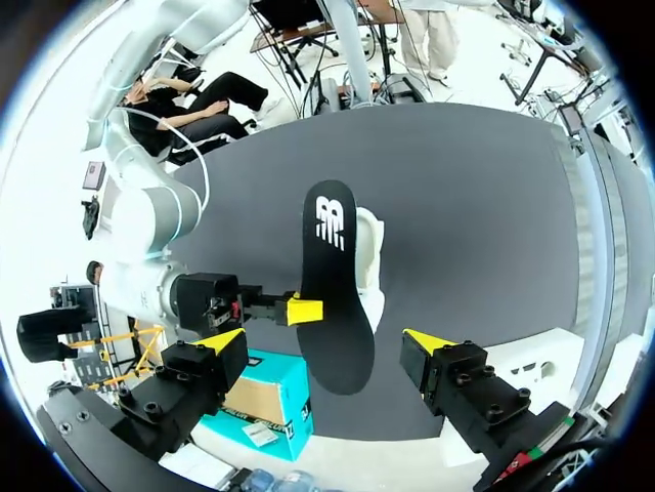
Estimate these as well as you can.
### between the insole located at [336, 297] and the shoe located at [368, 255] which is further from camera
shoe

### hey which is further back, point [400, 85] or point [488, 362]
point [400, 85]

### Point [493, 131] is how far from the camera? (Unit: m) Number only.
0.405

